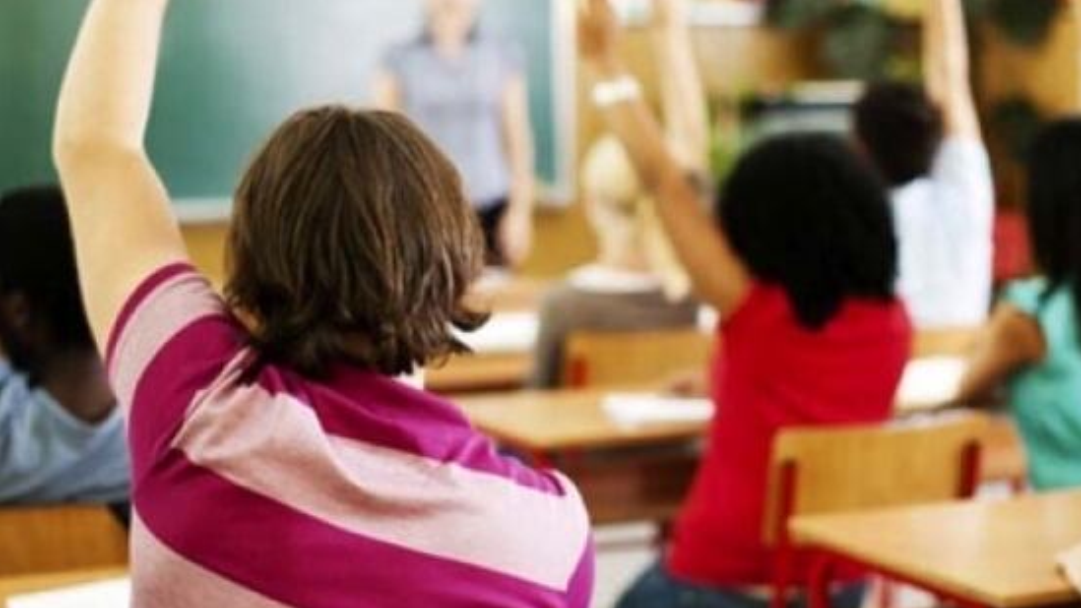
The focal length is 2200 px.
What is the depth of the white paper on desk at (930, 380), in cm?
464.8
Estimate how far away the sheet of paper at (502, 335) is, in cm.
553.5
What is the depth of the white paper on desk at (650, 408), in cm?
430.9
